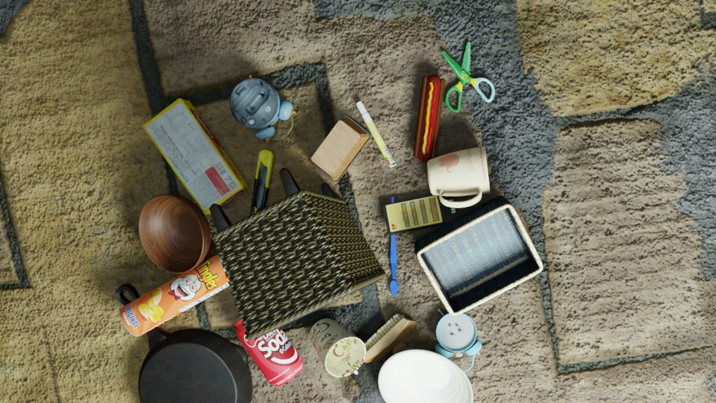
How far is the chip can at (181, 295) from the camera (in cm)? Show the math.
Edges: (123, 324), (224, 269)
Real size parallel to the image plane ~ 21.5 cm
Size in pixels = sqrt((224 - 123)**2 + (324 - 269)**2) = 115 px
Focal length ~ 620 px
Depth = focal length * real size / size in pixels = 620 * 21.5 / 115 = 115.9 cm
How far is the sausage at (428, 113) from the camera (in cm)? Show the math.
Edges: (434, 74), (423, 162)
Real size parallel to the image plane ~ 15.8 cm
Size in pixels = sqrt((434 - 423)**2 + (162 - 74)**2) = 89 px
Depth = focal length * real size / size in pixels = 620 * 15.8 / 89 = 110.1 cm
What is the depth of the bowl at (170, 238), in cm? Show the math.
Edges: (174, 195), (174, 273)
Real size parallel to the image plane ~ 14.5 cm
Size in pixels = 273 - 195 = 78 px
Depth = focal length * real size / size in pixels = 620 * 14.5 / 78 = 115.3 cm
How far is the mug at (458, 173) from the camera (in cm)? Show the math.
Edges: (427, 177), (489, 177)
Real size parallel to the image plane ~ 10.8 cm
Size in pixels = 489 - 427 = 62 px
Depth = focal length * real size / size in pixels = 620 * 10.8 / 62 = 108.0 cm
